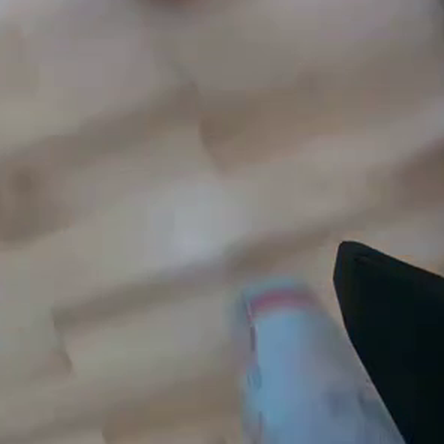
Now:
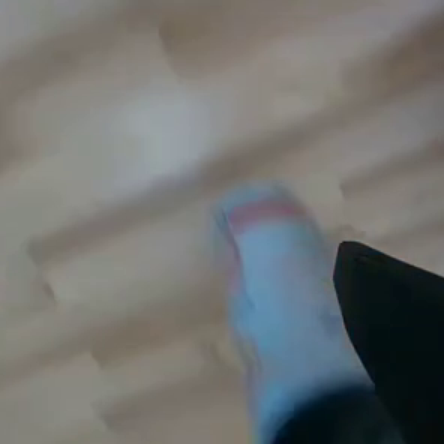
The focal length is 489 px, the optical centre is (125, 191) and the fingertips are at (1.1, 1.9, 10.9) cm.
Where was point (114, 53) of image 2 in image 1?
[157, 142]
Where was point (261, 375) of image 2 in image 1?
out of view
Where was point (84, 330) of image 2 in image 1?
[96, 406]
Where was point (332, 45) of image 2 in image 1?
[358, 154]
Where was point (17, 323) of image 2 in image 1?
[32, 390]
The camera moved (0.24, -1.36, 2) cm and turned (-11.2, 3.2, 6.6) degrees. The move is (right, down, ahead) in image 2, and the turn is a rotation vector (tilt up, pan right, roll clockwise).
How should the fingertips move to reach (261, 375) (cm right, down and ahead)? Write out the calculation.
Match in image 1: out of view, so can't triangulate
Estimated depth ≈ 16.3 cm
Right of the camera = (x - centre x) · depth / focal length = (261 - 125) · 16.3 / 489 = 4.5 cm
Down from the camera = (y - centre y) · depth / focal length = (375 - 191) · 16.3 / 489 = 6.1 cm
From the fingertips = (right, down, depth) - fingertips = (4.5, 6.1, 16.3) - (1.1, 1.9, 10.9) = (3.4, 4.2, 5.4) cm
If I closed now, would that point be between the fingertips? no
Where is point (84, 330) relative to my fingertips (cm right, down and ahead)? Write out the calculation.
Match in image 1: (96, 406)
Lens distortion: small
Without the rotation = (96, 406) rotated by (11.2, -3.2, -6.6) degrees = (89, 304)
Disparity in y = 304 - 330 = -26 px
Pixels from centre = 304 - 191 = 113 px
Depth = (focal length · move down - pixels from centre · move ahead) / disparity = (489 · (-1.36) - 113 · 2) / (-26) = (-665.04 - 226) / (-26) = -891.04 / (-26) = 34.3 cm
Right of the camera = (x - centre x) · depth / focal length = (84 - 125) · 34.3 / 489 = -2.9 cm
Down from the camera = (y - centre y) · depth / focal length = (330 - 191) · 34.3 / 489 = 9.7 cm
From the fingertips = (right, down, depth) - fingertips = (-2.9, 9.7, 34.3) - (1.1, 1.9, 10.9) = (-4.0, 7.8, 23.4) cm
If I closed now, would that point be between the fingertips? no
